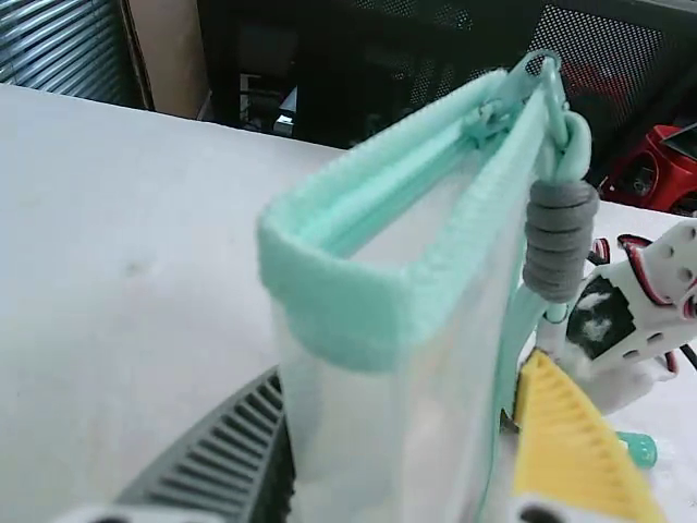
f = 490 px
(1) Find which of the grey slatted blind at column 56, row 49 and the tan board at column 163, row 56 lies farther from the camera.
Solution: The tan board, it's more distant.
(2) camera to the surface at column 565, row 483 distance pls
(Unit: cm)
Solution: It's about 9.8 centimeters away.
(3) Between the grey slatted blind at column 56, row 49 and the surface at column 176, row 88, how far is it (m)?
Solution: Roughly 0.332 meters in a straight line.
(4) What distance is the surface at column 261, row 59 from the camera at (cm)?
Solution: Its depth is about 157.1 centimeters.
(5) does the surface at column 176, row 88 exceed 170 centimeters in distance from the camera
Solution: No
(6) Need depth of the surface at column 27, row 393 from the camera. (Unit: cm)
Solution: It's about 25.9 centimeters away.
